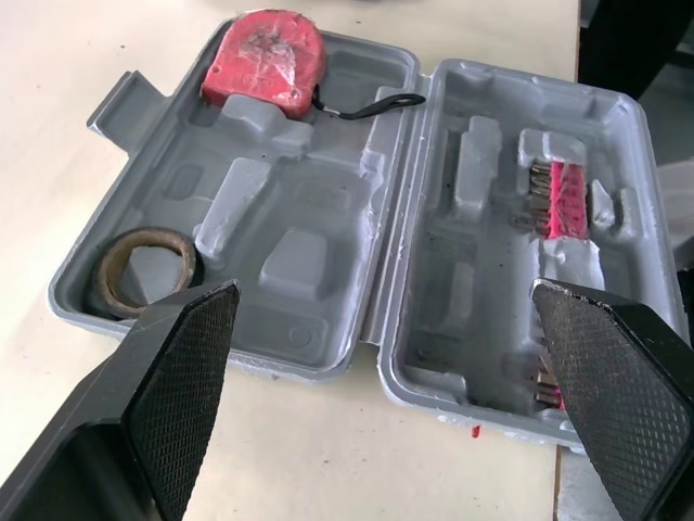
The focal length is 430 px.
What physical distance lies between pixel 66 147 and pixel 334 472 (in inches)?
8.27

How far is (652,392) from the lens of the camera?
6.2cm

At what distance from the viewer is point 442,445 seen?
0.16 metres

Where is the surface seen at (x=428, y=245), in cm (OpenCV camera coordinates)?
(3.8, -0.6, 19.4)

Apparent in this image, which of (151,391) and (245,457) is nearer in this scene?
(151,391)

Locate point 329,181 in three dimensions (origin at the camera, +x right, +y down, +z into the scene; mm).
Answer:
(-8, -40, 221)

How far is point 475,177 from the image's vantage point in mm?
209

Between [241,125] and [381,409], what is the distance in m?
0.16

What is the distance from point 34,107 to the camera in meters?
0.24

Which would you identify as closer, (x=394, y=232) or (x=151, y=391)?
(x=151, y=391)

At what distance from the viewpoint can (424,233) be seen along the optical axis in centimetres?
19.5

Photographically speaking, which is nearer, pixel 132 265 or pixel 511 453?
pixel 511 453

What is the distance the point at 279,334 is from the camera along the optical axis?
0.18 meters

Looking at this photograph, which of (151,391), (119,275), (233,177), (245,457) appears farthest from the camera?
(233,177)

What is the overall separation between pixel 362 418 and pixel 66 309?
0.12 metres

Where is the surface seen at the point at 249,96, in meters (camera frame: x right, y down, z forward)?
(-0.050, -0.086, 0.222)

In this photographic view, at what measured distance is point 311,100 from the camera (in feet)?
0.76

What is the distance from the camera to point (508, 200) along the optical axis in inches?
8.46

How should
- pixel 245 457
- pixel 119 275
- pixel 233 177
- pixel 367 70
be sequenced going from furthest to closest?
pixel 367 70
pixel 233 177
pixel 119 275
pixel 245 457

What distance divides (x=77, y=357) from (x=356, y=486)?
11.8cm

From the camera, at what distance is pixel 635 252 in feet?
0.65

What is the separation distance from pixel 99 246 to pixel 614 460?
189 mm
